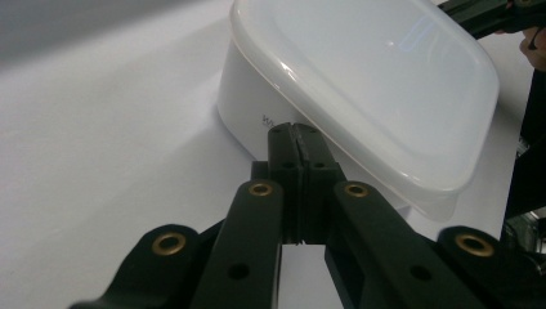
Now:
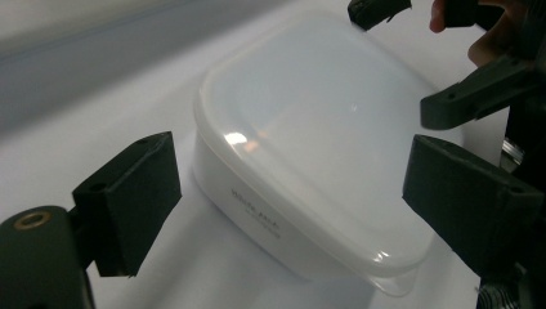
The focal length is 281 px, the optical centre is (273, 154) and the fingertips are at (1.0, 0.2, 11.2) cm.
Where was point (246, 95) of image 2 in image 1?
[285, 13]
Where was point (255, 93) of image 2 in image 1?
[293, 13]
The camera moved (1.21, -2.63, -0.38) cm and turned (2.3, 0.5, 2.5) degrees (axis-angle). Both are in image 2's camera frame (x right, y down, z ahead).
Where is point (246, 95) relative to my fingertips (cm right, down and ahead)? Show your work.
Match in image 1: (285, 13)
Lens distortion: small
Without the rotation = (285, 13) rotated by (-2.3, -0.5, -2.5) degrees = (277, 27)
Parallax in y = 27 - 95 = -68 px
Pixels from centre = 27 - 154 = -127 px
Depth = (focal length * move down - pixels from centre * move ahead) / parallax = (281 * (-2.63) - (-127) * (-0.38)) / (-68) = (-739.03 - 48.26) / (-68) = -787.29 / (-68) = 11.6 cm
Right of the camera = (x - centre x) * depth / focal length = (246 - 273) * 11.6 / 281 = -1.1 cm
Down from the camera = (y - centre y) * depth / focal length = (95 - 154) * 11.6 / 281 = -2.4 cm
From the fingertips = (right, down, depth) - fingertips = (-1.1, -2.4, 11.6) - (1.0, 0.2, 11.2) = (-2.1, -2.6, 0.4) cm
Is that point where the fingertips would close? no
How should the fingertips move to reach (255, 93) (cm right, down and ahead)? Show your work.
Match in image 1: (293, 13)
Lens distortion: small
Without the rotation = (293, 13) rotated by (-2.3, -0.5, -2.5) degrees = (284, 26)
Parallax in y = 26 - 93 = -67 px
Pixels from centre = 26 - 154 = -128 px
Depth = (focal length * move down - pixels from centre * move ahead) / parallax = (281 * (-2.63) - (-128) * (-0.38)) / (-67) = (-739.03 - 48.64) / (-67) = -787.67 / (-67) = 11.8 cm
Right of the camera = (x - centre x) * depth / focal length = (255 - 273) * 11.8 / 281 = -0.8 cm
Down from the camera = (y - centre y) * depth / focal length = (93 - 154) * 11.8 / 281 = -2.6 cm
From the fingertips = (right, down, depth) - fingertips = (-0.8, -2.6, 11.8) - (1.0, 0.2, 11.2) = (-1.8, -2.8, 0.6) cm
Is that point where the fingertips would close? no
